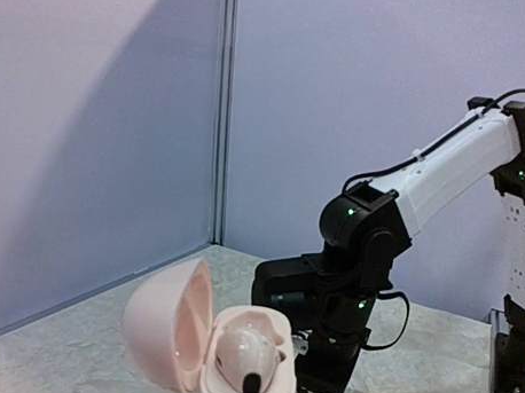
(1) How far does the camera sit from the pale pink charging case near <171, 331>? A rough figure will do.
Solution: 7 cm
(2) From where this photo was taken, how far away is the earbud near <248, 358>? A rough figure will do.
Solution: 8 cm
